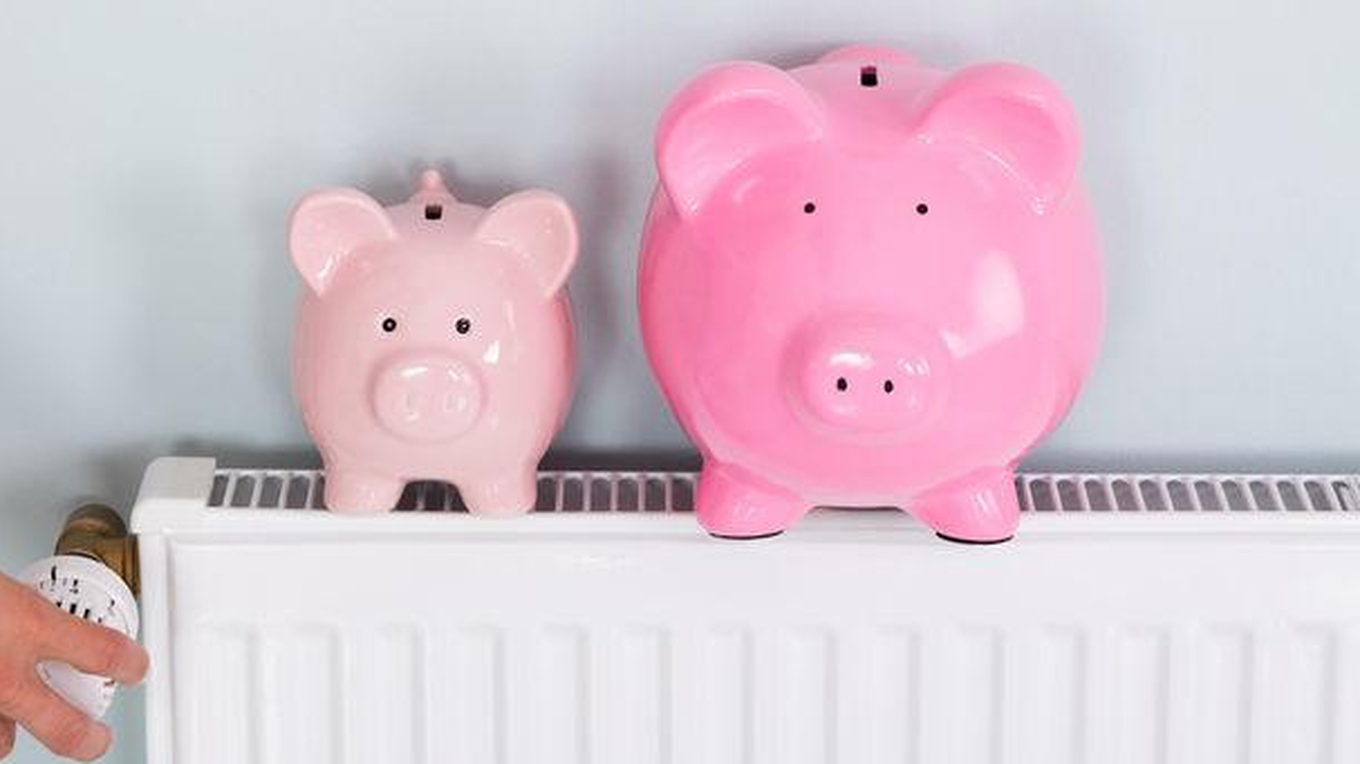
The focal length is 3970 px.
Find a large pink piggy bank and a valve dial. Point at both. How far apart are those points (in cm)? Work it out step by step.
Large pink piggy bank: at (868, 285), depth ≈ 147.2 cm
Valve dial: at (88, 606), depth ≈ 157.6 cm
Offset across the image ≈ 32.4 cm
Depth offset = 157.6 − 147.2 = 10.4 cm
Total distance = √(offset across the image² + depth offset²) = √(32.4² + 10.4²) = 34.0 cm
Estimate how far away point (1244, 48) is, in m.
1.60
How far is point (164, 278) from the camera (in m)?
1.66
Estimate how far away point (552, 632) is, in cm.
164.3
